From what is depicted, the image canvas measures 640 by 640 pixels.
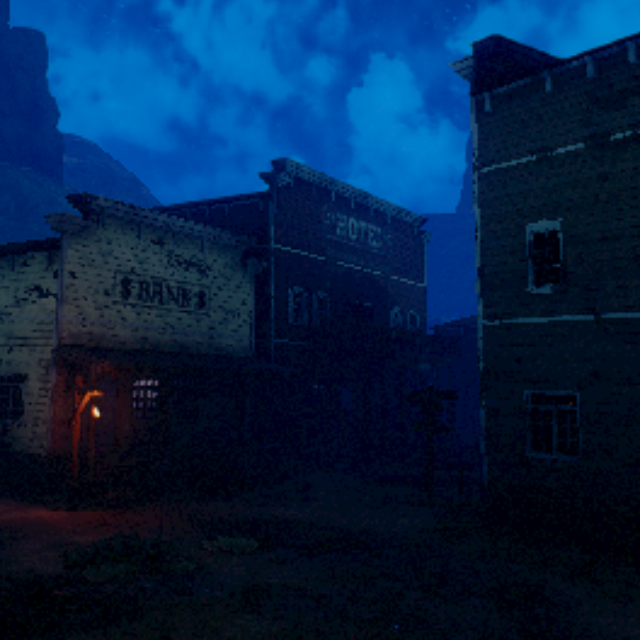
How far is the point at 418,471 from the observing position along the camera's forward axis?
3239 cm

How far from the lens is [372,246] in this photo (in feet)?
134

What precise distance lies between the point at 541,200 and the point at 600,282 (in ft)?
8.26

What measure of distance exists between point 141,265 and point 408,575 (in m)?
14.5

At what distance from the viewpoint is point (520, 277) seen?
20.0 m

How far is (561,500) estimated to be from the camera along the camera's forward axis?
18837mm

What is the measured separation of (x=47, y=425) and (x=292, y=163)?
54.3 ft

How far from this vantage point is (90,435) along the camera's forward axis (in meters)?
21.2

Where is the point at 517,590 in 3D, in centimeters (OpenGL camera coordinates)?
(326, -455, -1447)

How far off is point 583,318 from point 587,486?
365 centimetres

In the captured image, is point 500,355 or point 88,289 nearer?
point 500,355

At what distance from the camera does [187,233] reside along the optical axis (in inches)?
1085

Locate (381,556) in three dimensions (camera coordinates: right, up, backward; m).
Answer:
(1.14, -4.69, -16.57)

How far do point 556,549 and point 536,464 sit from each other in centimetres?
225

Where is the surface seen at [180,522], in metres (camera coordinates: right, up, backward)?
(-3.41, -4.79, -18.90)

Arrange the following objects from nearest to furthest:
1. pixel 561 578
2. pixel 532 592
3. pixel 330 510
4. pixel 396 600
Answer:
pixel 396 600 < pixel 532 592 < pixel 561 578 < pixel 330 510

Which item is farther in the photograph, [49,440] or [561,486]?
[49,440]

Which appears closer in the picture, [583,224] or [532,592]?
[532,592]

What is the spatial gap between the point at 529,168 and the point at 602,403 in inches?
230

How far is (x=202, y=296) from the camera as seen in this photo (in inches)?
1118

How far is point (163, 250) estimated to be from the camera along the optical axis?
26590mm

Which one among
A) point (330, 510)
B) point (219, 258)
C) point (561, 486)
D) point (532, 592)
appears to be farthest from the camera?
point (219, 258)

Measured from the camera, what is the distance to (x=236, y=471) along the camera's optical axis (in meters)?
25.0
